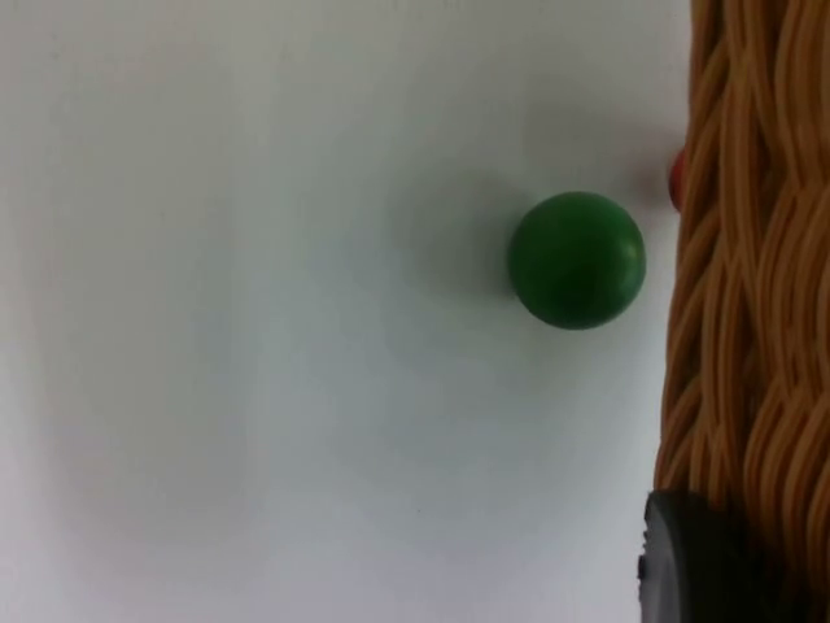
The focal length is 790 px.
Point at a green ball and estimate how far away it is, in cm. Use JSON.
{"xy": [577, 260], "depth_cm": 25.4}
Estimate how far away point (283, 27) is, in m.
0.224
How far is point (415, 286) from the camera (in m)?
0.262
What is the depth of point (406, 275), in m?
0.260
